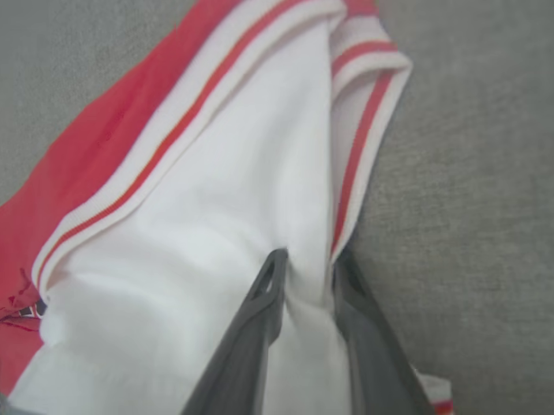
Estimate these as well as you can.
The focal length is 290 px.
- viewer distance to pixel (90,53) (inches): 5.0
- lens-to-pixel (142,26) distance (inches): 4.3
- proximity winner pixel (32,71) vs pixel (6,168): pixel (32,71)
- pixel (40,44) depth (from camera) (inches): 6.4
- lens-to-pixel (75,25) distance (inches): 5.4
